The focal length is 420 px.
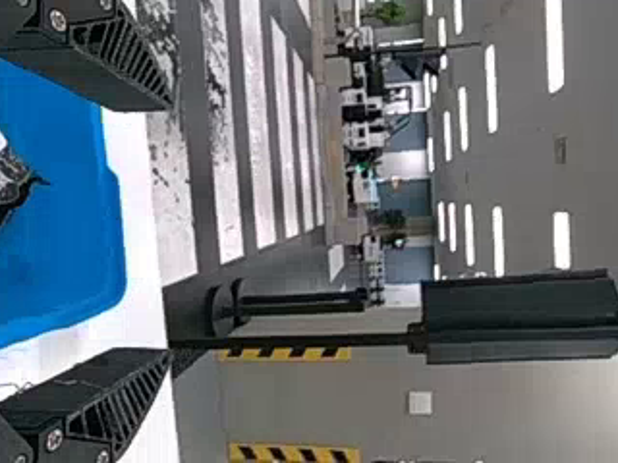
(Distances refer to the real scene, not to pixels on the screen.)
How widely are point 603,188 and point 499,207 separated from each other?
3079 millimetres

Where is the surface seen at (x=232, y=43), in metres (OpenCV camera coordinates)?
(-0.553, -1.374, 3.050)

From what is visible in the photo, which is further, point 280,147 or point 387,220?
point 387,220

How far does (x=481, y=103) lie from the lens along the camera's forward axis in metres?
6.999

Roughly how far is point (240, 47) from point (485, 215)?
535.4 centimetres

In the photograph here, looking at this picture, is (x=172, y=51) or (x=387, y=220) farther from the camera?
(x=387, y=220)

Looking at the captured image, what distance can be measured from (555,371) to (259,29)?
3.446m

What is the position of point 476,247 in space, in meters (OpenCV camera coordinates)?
(3.192, 0.313, 7.854)

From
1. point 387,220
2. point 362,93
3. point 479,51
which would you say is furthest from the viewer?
point 387,220

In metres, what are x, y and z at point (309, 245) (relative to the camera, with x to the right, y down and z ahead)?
(0.018, 0.187, 5.438)

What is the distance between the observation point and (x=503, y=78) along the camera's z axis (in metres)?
5.747

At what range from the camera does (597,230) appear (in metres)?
3.308

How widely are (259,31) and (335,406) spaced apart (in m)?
3.125

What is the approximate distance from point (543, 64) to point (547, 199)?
4.676 ft

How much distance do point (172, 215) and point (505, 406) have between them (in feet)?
6.694

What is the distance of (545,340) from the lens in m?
1.484

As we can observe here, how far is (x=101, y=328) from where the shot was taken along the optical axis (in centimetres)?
46.1

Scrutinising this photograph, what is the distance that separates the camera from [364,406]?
238.3cm

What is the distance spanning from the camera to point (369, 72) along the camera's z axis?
31.714ft

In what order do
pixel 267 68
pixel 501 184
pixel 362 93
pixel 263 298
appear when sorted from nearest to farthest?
1. pixel 263 298
2. pixel 267 68
3. pixel 501 184
4. pixel 362 93

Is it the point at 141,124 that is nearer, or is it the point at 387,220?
the point at 141,124

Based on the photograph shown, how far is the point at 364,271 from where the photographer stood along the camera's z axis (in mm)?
11291

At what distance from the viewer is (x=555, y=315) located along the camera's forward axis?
150.2 centimetres
